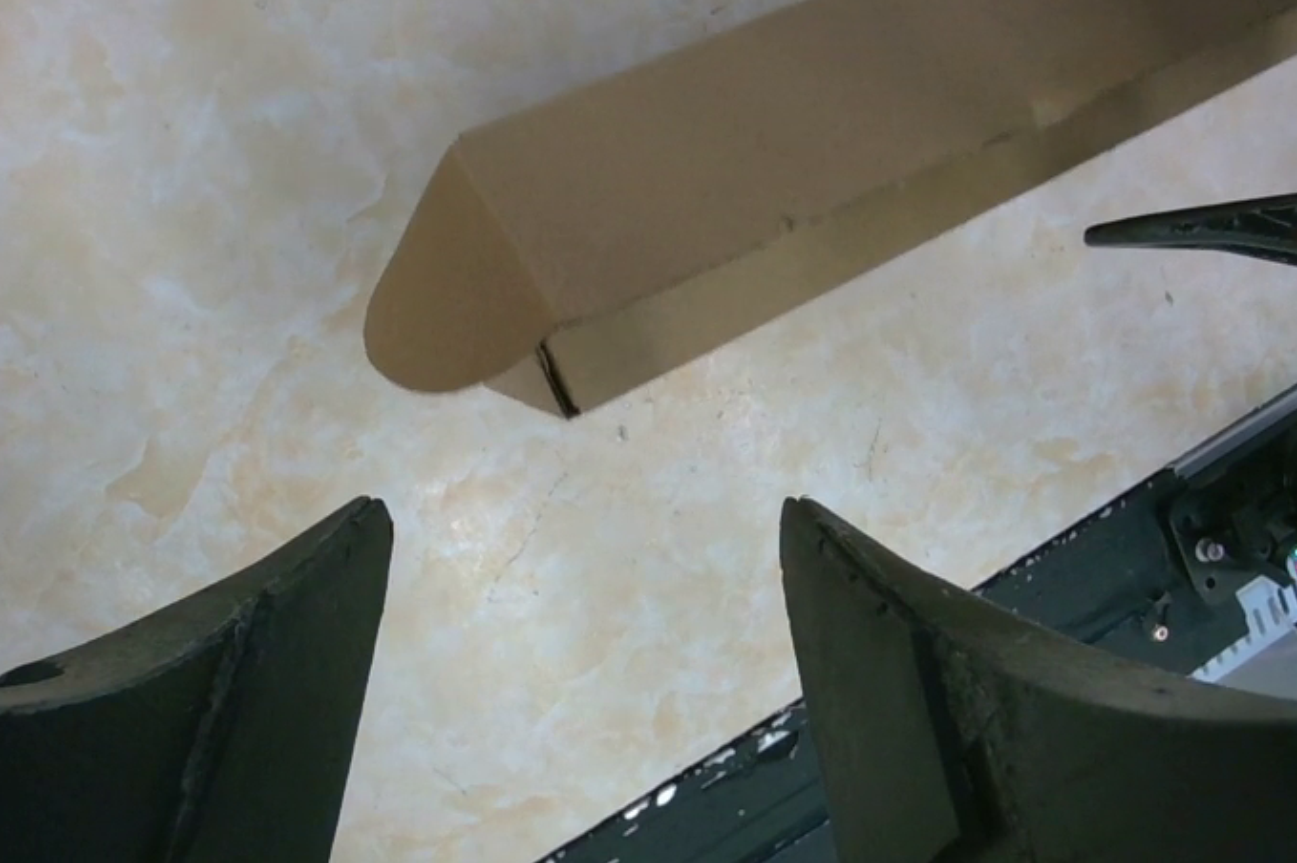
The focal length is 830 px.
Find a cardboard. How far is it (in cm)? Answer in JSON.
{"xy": [638, 216], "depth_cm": 16.3}
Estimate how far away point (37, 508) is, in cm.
33.3
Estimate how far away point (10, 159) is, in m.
0.32
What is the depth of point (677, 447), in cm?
39.3
